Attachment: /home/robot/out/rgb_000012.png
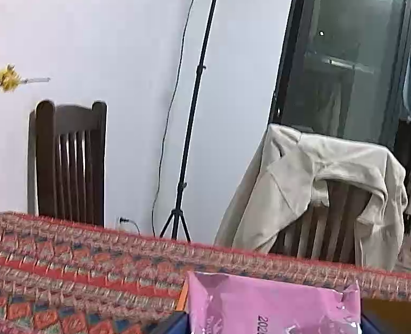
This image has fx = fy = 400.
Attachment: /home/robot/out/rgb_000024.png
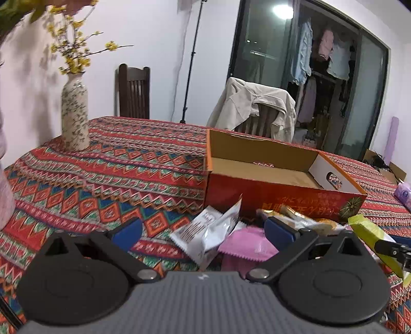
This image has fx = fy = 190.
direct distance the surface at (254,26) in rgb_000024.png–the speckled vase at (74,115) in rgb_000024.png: 83.3 inches
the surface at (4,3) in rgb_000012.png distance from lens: 25.5 inches
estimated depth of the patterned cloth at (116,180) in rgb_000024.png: 12.7 inches
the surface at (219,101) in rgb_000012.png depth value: 75.7 inches
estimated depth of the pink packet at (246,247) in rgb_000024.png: 7.5 inches
